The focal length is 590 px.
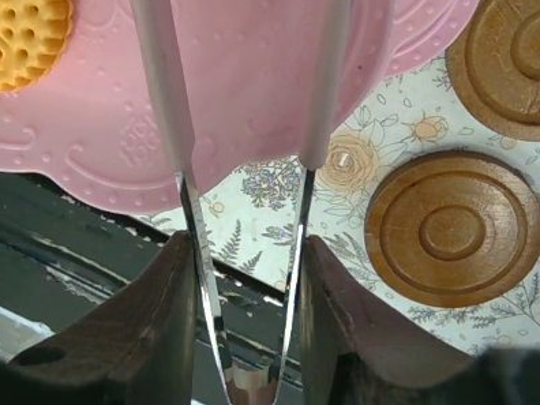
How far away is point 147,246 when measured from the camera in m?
0.423

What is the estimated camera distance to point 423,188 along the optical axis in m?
0.368

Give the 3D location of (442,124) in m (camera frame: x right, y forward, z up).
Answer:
(0.104, 0.357, 0.047)

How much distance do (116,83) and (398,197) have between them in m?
0.251

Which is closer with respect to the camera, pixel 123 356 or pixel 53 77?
pixel 123 356

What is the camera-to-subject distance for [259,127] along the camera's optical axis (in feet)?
0.470

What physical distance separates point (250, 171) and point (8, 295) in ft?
0.732

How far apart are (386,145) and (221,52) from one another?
0.241m

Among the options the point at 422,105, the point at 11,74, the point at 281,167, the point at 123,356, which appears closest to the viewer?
the point at 123,356

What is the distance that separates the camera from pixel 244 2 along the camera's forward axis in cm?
13.6

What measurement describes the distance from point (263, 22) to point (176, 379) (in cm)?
8.3

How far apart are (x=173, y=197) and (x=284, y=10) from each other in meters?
0.055

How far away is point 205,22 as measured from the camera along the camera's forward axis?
0.458 feet

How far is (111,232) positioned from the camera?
0.422 m

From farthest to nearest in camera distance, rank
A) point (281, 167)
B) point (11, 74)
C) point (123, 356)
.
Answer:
point (281, 167) → point (11, 74) → point (123, 356)

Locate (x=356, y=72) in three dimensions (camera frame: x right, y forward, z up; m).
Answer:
(0.019, 0.132, 0.029)

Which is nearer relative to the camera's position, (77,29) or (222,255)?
(77,29)

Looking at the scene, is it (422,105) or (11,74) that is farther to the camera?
(422,105)

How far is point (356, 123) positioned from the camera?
0.363 metres

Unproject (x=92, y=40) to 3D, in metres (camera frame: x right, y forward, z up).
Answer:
(-0.046, 0.149, 0.042)

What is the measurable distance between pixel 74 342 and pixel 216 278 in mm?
352

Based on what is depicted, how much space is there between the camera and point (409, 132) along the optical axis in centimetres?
36.2

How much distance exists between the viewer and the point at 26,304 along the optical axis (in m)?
0.458
